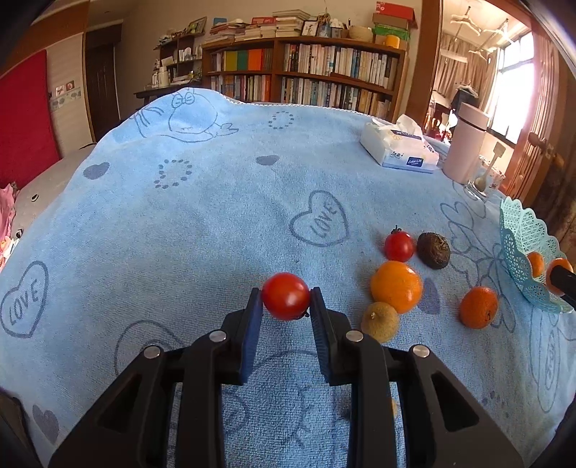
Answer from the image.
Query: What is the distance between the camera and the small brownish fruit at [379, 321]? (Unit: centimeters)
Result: The depth is 12.3 cm.
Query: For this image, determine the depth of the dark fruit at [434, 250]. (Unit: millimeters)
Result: That's 176 mm.
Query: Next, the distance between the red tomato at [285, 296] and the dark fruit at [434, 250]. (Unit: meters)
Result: ~0.156 m
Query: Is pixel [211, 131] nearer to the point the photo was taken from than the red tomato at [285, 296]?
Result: Nope
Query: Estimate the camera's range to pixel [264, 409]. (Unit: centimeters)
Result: About 9.9 cm.
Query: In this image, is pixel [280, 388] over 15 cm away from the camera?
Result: Nope
